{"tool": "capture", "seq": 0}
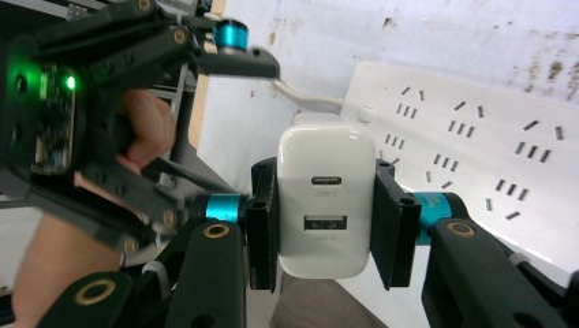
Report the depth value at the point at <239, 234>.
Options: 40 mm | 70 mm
70 mm

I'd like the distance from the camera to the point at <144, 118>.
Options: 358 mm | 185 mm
185 mm

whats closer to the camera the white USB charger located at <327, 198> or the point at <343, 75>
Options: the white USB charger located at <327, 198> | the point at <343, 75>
the white USB charger located at <327, 198>

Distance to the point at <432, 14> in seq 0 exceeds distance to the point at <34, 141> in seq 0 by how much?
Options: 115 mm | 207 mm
115 mm

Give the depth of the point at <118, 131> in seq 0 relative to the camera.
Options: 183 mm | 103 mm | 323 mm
183 mm

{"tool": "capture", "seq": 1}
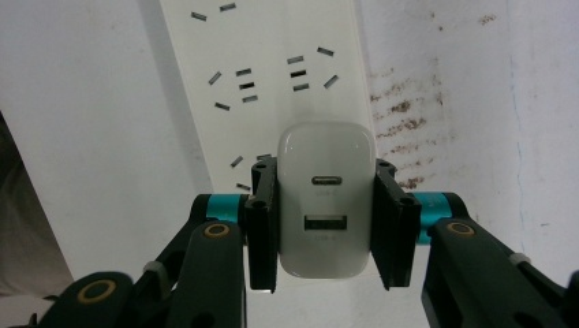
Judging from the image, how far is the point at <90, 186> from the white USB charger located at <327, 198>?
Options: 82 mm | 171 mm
171 mm

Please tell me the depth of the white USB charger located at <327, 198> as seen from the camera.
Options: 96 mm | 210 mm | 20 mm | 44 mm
96 mm

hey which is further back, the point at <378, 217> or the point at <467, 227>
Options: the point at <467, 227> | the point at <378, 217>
the point at <378, 217>

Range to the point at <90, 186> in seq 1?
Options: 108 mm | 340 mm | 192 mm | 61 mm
192 mm

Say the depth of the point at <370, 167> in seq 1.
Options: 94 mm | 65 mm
94 mm

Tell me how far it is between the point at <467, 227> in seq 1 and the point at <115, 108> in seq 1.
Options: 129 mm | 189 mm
189 mm

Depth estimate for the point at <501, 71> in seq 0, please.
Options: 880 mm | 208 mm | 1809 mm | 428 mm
208 mm

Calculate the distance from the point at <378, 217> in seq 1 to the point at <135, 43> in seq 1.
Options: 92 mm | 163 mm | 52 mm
163 mm

